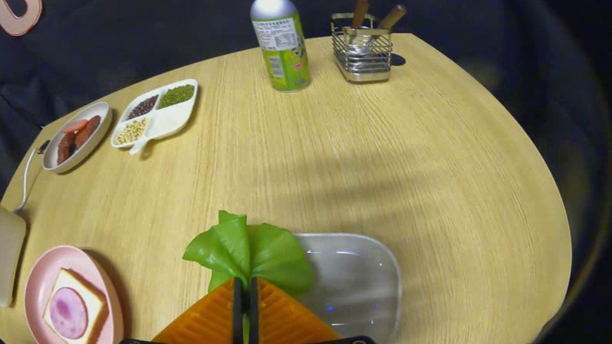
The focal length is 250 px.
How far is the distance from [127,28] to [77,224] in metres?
0.58

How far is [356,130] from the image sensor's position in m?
0.29

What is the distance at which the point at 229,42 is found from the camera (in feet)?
1.74

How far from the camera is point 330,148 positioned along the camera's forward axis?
280mm

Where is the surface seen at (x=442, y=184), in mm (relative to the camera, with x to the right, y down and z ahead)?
(145, 13, 235)

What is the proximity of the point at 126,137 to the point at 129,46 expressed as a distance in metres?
0.41

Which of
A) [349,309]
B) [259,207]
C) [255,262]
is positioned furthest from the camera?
[259,207]

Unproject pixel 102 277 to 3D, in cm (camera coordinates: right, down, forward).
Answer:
(-19.1, 12.2, 16.5)

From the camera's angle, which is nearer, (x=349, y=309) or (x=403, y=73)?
(x=349, y=309)

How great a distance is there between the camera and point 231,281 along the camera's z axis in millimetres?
125

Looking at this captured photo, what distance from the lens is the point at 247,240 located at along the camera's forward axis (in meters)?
0.15

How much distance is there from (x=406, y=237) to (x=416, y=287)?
0.173 feet

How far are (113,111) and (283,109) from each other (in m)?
0.41

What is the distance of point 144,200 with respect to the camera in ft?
0.87

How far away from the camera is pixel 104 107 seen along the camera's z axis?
405 millimetres

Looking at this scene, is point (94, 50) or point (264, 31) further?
point (94, 50)

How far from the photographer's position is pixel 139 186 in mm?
279
